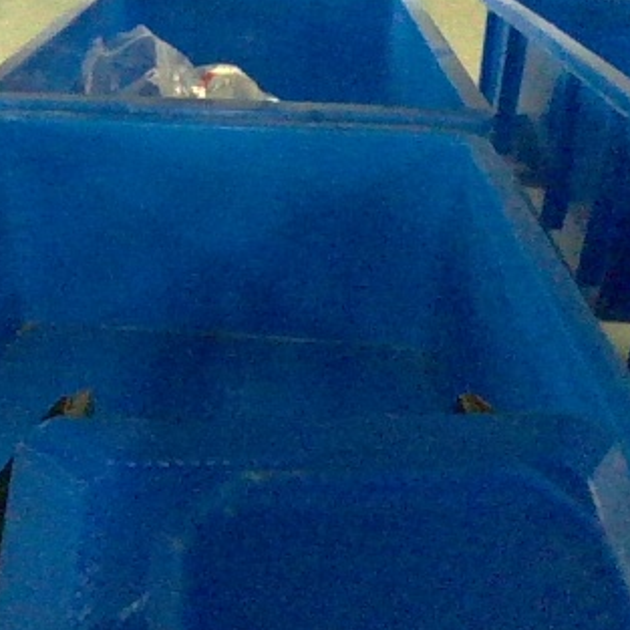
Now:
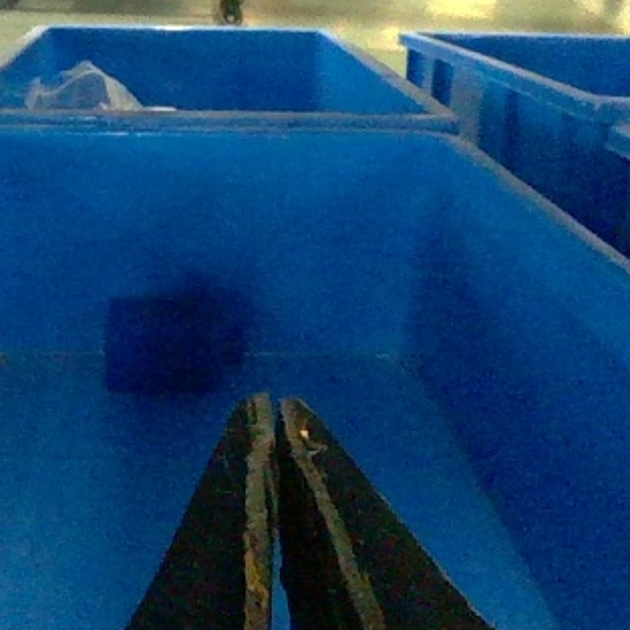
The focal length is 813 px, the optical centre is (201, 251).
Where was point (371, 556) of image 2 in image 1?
on the gripper
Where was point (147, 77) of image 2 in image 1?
[213, 33]
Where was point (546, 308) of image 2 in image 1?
[522, 345]
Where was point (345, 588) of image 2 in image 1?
on the gripper
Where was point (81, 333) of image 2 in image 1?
[107, 309]
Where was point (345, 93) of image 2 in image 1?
[408, 60]
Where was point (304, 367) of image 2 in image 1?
[319, 356]
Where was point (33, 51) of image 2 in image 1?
[98, 7]
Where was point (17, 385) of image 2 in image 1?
[42, 357]
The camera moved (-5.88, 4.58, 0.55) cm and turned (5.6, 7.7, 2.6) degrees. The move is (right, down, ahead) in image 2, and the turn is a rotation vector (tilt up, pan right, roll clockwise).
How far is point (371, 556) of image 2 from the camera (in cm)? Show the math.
Match in image 1: it moves with the camera, so can't triangulate
Depth by eye ≈ 7.2 cm
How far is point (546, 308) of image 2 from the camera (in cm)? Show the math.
Match in image 1: (522, 345)
Lens distortion: small
Corrected for the turn = (522, 345) rotated by (-5.6, -7.7, -2.6) degrees = (411, 409)
Shift in x = 411 - 546 = -135 px
Pixels from centre = 411 - 201 = 210 px
Depth = (focal length * move right - pixels from centre * move ahead) / shift = (813 * (-5.88) - 210 * 0.55) / (-135) = (-4780.44 - 115.5) / (-135) = -4895.94 / (-135) = 36.3 cm
